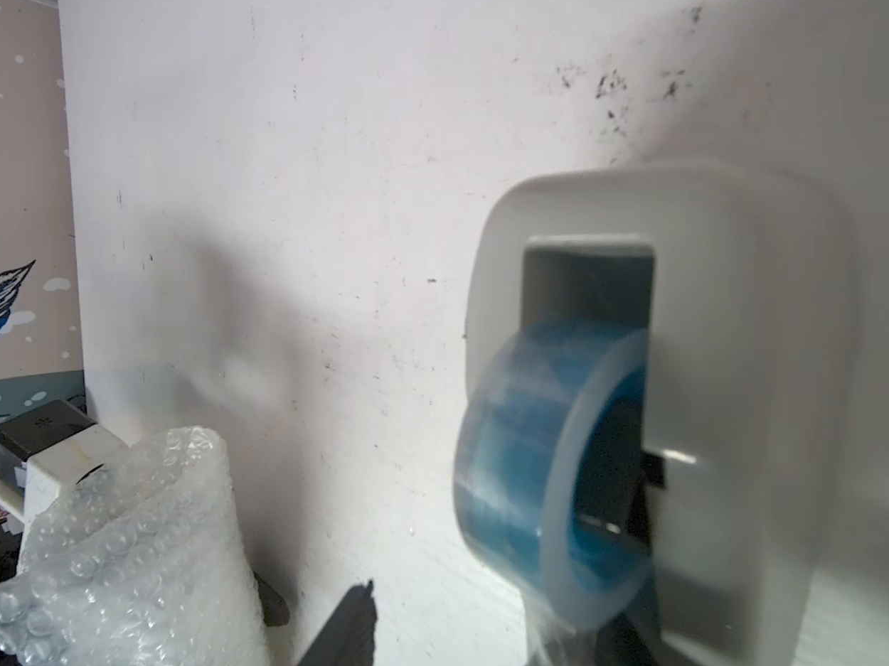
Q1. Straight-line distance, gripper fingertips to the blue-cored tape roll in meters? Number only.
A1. 0.054

